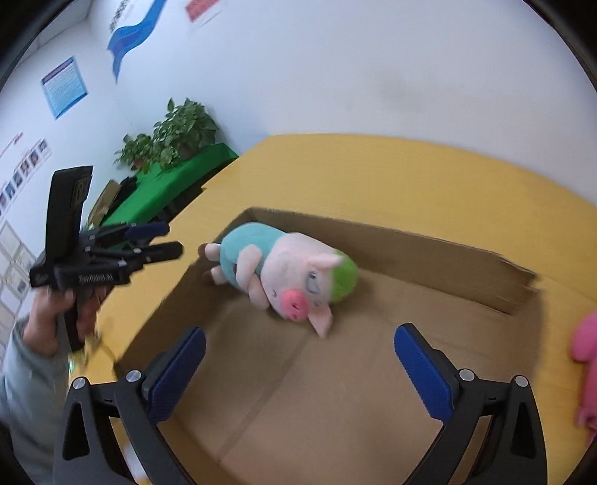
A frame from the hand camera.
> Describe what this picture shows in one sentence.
A plush pig lies in an open box on a yellowish table, with gripper jaws at the bottom of the view, a person's hand holding a black device on the left, and green plants in the background.
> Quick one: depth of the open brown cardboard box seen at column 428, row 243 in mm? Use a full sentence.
The range from the camera to the open brown cardboard box seen at column 428, row 243 is 221 mm.
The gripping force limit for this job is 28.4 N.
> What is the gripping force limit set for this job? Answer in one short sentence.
The gripping force limit is 28.4 N.
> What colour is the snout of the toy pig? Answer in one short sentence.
The toy pig's snout is pink.
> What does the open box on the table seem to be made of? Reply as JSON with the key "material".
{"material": "cardboard"}
